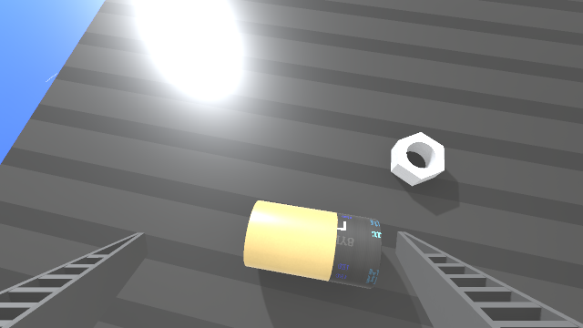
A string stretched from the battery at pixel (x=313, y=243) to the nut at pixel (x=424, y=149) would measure nine centimetres.
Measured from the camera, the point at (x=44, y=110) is nineteen centimetres away.
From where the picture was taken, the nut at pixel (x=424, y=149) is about seventeen centimetres away.
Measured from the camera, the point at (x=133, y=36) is twenty-one centimetres away.
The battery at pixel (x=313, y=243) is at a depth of twelve centimetres.
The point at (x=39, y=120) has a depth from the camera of nineteen centimetres.
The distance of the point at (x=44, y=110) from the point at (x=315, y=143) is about nineteen centimetres.
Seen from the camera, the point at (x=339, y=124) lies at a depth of eighteen centimetres.
